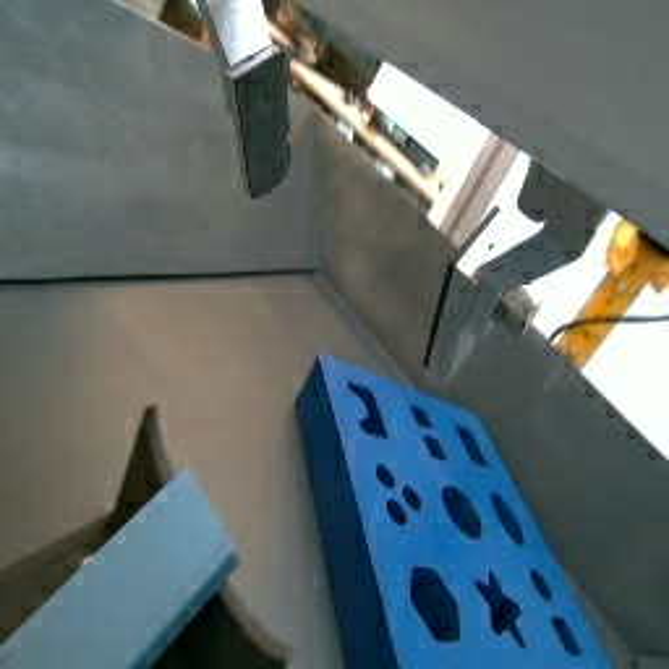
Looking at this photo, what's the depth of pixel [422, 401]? That's 451 mm.
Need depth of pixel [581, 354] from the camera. 530 mm or so.
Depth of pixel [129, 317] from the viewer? I'd estimate 368 mm.
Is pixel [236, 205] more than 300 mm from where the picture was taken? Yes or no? Yes
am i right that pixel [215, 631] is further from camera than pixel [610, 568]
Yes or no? No
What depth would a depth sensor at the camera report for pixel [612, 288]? It's about 512 mm away.
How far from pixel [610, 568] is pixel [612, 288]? I get 254 mm.
